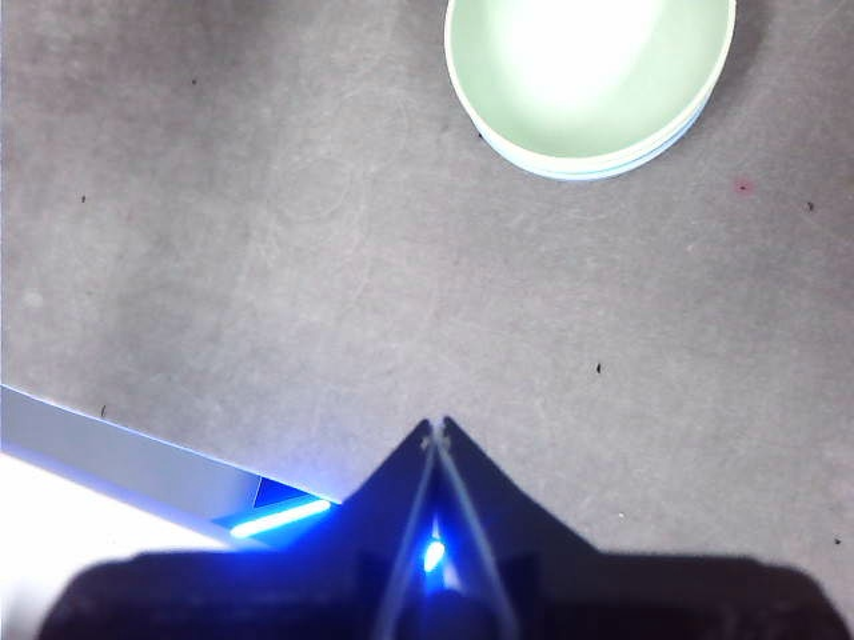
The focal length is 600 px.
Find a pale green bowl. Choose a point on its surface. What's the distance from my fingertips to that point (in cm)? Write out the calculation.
Where the fingertips would meet: pixel (437, 434), depth ≈ 13.4 cm
Pale green bowl: pixel (577, 87), depth ≈ 37.2 cm
Ahead = object depth − fingertip depth = 37.2 − 13.4 = 23.8 cm
Right of the fingertips ≈ 8.6 cm
Down from the fingertips ≈ -16.8 cm
Distance = √(ahead² + right² + down²) = √(23.8² + 8.6² + (-16.8)²) = 30.4 cm
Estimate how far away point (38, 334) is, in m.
0.455
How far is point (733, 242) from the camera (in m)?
0.351
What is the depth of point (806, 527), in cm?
33.4
